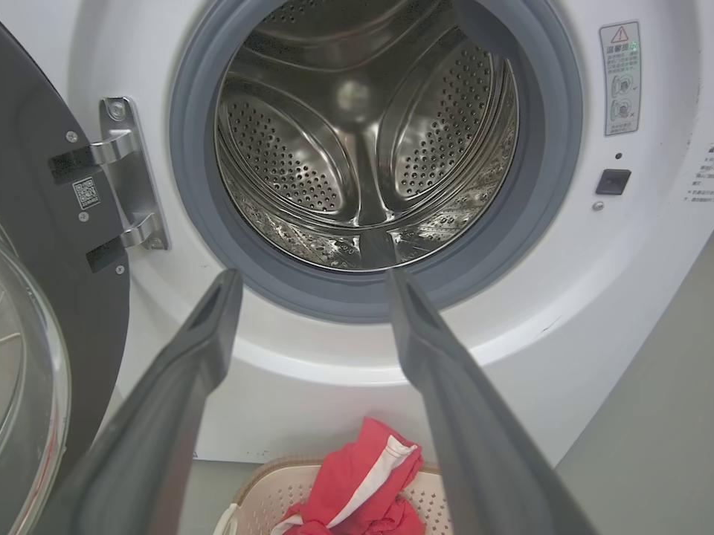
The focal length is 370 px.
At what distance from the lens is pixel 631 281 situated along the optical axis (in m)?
0.36

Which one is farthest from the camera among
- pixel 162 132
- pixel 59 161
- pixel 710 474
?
pixel 710 474

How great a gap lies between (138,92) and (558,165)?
1.135ft

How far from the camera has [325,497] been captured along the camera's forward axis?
43.3 cm

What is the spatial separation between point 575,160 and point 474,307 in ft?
0.55

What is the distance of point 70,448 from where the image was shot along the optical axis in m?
0.28

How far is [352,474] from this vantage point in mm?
426

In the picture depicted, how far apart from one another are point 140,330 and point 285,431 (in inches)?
9.36

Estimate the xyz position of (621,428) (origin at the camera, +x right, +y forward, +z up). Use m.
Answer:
(0.460, 0.676, -0.281)

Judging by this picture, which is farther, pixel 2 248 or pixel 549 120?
pixel 549 120

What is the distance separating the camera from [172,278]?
0.38 metres

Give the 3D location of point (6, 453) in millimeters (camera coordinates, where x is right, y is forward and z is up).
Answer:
(-225, 210, -121)

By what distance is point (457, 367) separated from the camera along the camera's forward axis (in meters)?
0.07

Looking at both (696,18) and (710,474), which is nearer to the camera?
(696,18)

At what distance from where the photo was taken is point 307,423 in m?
0.49

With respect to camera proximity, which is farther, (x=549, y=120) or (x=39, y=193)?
(x=549, y=120)

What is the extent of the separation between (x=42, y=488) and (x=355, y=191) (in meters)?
0.63

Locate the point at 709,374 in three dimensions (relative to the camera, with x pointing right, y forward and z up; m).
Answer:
(0.708, 0.779, -0.215)

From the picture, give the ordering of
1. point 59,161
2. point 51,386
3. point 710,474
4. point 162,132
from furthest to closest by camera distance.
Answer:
point 710,474, point 162,132, point 59,161, point 51,386

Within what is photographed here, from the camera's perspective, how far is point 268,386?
1.456ft

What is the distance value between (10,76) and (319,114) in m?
0.49

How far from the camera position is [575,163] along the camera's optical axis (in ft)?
1.03

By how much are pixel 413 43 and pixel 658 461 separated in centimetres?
78.6
